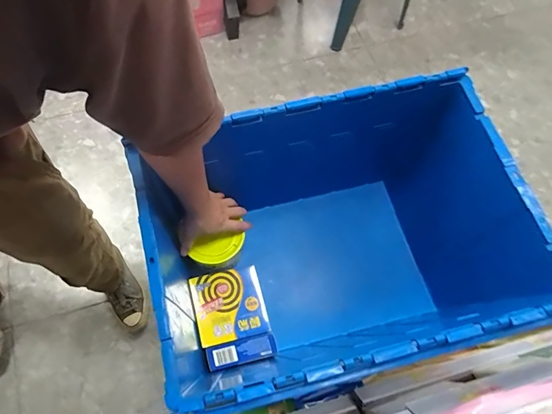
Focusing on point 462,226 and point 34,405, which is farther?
point 34,405

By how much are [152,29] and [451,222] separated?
2.293 feet

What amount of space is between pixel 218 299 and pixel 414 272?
45.9 cm

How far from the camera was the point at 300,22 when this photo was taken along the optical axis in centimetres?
199.1

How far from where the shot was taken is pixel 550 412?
0.41 meters

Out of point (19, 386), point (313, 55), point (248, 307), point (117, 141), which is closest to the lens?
point (248, 307)

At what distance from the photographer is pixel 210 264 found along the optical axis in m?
0.79

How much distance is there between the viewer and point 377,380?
0.89 metres

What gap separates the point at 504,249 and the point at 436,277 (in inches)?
7.79

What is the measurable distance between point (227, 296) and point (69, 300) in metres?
0.82

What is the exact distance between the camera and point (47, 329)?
122.0 cm

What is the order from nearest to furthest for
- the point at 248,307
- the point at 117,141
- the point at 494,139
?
the point at 494,139 < the point at 248,307 < the point at 117,141

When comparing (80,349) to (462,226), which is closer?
(462,226)

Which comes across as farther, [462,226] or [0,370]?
[0,370]

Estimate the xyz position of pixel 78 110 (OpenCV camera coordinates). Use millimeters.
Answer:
(-854, -418, 1602)

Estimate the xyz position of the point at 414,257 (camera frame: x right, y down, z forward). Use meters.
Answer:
(0.313, 0.118, 0.940)

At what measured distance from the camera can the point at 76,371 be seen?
3.939 ft

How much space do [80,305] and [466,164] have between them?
1.24 meters

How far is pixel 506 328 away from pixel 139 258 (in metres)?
1.15

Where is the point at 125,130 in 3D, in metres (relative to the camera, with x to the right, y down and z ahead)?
(-0.172, -0.087, 0.428)

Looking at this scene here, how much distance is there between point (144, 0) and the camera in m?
0.28

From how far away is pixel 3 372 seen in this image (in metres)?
1.18

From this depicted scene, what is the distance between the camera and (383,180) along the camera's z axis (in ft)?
3.30
